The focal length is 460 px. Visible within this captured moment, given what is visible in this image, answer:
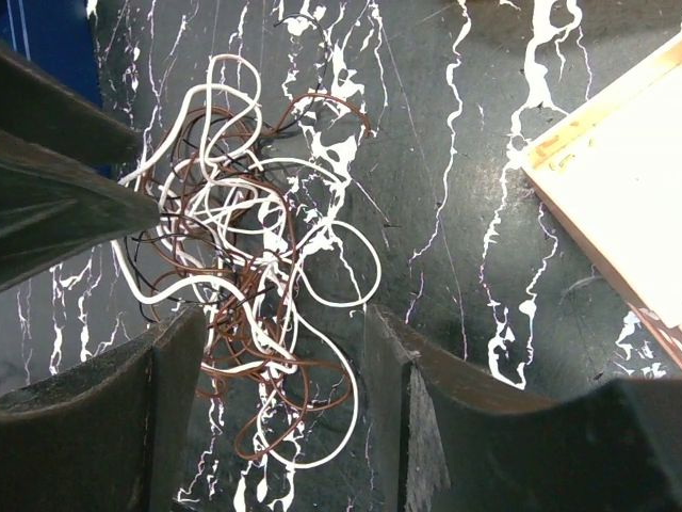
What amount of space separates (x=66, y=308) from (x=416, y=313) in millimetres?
283

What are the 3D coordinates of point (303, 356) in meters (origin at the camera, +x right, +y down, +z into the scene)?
(-0.022, 0.058, 0.267)

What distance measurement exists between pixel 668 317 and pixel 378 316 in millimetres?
73

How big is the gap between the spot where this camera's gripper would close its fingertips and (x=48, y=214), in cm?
9.0

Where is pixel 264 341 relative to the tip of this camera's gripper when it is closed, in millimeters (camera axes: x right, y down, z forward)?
(-27, 33, 129)

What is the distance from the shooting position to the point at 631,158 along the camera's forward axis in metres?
0.201

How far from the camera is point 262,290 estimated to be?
0.277 m

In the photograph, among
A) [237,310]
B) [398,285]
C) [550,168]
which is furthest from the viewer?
[237,310]

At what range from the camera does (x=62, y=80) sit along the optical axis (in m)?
0.307

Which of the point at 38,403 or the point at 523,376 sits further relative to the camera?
the point at 523,376

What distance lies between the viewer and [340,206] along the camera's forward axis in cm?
25.7

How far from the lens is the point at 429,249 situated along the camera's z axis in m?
0.237

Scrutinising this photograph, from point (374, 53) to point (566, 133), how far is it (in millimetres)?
109

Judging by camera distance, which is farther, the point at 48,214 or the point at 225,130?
the point at 225,130

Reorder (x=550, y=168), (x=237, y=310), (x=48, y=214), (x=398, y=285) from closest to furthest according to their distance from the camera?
(x=48, y=214), (x=550, y=168), (x=398, y=285), (x=237, y=310)

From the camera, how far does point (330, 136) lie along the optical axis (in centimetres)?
25.9

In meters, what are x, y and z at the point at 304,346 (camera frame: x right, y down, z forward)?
(-0.022, 0.052, 0.266)

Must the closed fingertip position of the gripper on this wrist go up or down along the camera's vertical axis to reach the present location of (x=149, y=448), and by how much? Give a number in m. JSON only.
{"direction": "down", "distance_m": 0.020}

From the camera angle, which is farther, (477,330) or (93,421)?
(477,330)

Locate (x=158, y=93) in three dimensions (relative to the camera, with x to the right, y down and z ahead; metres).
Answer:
(-0.127, -0.113, 0.312)

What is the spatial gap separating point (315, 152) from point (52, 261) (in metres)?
0.148

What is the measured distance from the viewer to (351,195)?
10.03 inches

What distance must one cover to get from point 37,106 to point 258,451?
22.1 centimetres

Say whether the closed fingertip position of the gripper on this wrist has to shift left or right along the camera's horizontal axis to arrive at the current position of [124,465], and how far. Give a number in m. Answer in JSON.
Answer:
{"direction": "left", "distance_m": 0.019}

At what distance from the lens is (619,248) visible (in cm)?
20.2

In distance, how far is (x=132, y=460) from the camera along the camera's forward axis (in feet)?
0.272
